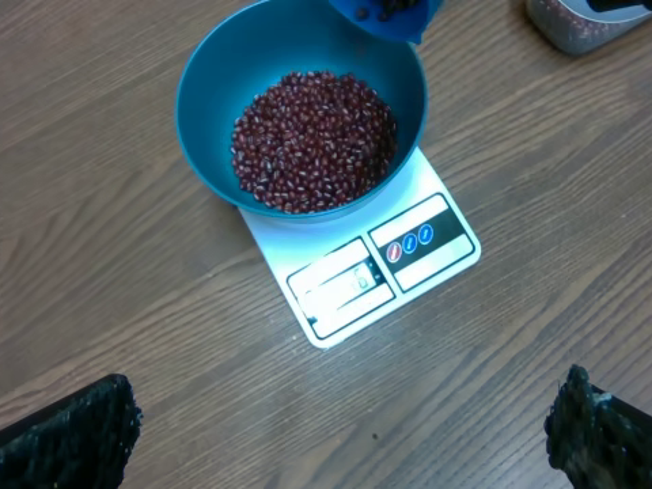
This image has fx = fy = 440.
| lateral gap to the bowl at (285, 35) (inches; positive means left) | +2 |
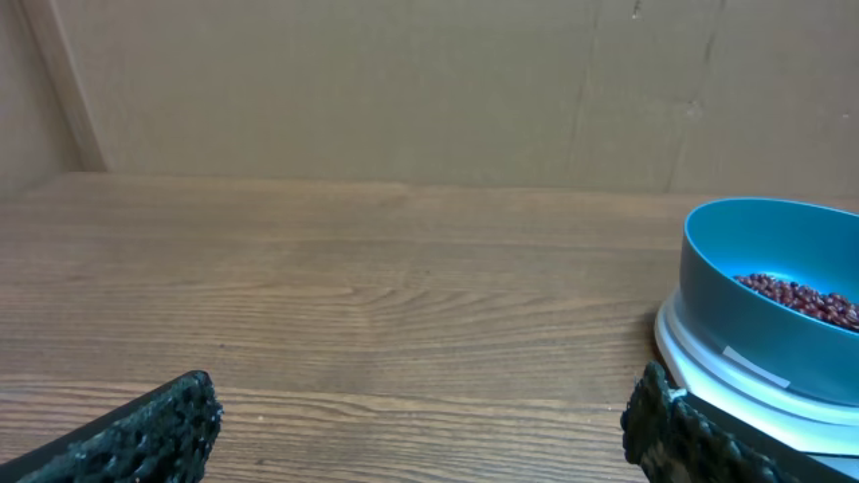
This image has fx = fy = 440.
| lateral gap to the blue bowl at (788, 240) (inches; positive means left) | -11 |
